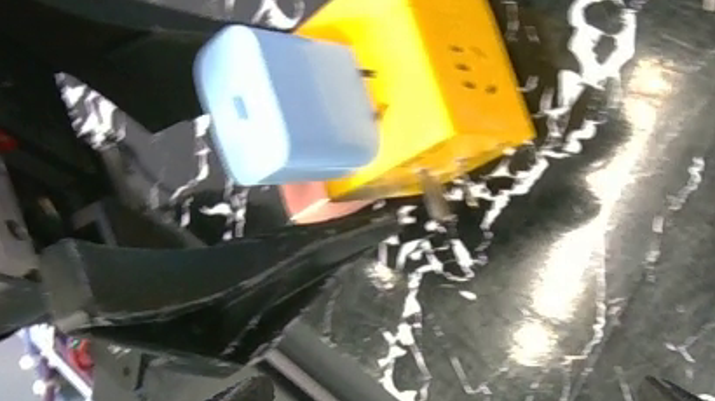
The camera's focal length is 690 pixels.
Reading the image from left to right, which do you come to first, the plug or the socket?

The plug.

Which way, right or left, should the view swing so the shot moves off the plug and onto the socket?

Right.

